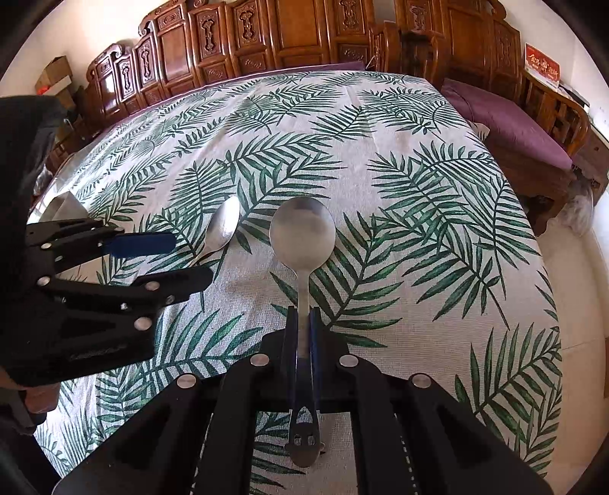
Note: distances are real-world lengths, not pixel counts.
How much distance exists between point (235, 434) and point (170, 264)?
0.506 feet

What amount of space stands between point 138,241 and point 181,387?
0.12 meters

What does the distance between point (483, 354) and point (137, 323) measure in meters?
0.18

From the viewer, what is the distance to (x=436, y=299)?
126mm

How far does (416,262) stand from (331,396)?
0.11m

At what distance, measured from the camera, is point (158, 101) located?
100.2cm

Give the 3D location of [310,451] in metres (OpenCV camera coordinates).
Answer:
(0.003, 0.075, 0.067)

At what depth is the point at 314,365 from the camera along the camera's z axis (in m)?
0.08

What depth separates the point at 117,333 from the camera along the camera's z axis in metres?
0.06

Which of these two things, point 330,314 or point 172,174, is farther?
point 172,174

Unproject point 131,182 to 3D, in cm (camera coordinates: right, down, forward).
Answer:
(-24.1, -10.5, 25.3)

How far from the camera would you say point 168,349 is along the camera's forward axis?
129 millimetres

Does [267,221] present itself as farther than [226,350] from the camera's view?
Yes

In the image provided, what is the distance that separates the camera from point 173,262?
166mm

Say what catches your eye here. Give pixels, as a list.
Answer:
- purple-cushioned bench (510, 122)

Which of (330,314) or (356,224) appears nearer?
(330,314)

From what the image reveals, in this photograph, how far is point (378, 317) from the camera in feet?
0.41

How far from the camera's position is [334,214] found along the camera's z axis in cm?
17.0
